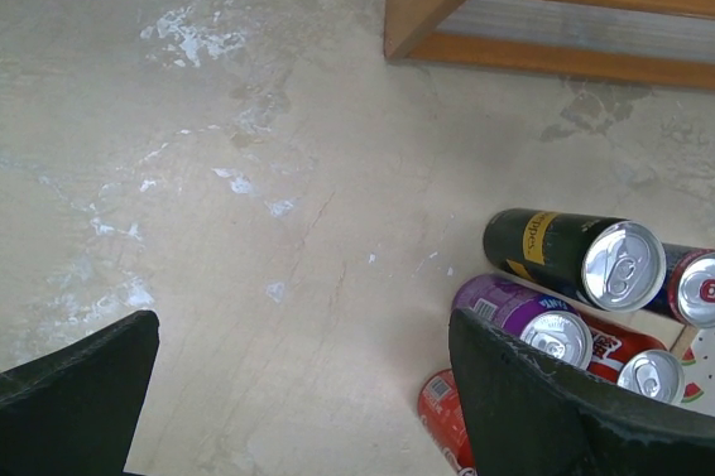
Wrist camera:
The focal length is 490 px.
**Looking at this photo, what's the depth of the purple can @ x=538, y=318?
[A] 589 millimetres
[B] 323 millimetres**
B

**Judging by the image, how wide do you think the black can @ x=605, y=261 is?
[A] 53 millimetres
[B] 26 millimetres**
A

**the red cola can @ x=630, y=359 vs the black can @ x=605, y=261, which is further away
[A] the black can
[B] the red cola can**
B

